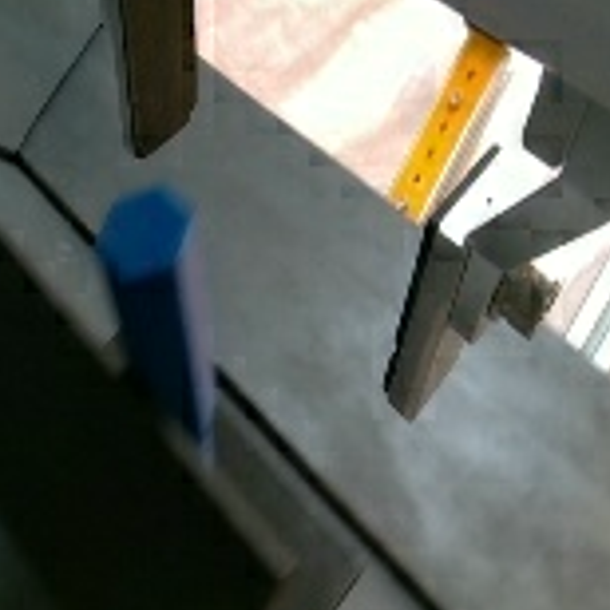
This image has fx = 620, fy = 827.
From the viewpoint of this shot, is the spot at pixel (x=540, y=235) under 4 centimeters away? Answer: No.
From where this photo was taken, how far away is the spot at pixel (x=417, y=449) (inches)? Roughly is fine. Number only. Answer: 16
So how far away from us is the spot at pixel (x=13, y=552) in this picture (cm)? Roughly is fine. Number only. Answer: 16
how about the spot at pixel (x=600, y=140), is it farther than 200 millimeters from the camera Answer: No.
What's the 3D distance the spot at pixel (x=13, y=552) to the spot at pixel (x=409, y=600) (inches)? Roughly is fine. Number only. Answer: 9
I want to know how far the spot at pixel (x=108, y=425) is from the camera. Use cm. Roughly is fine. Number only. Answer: 15
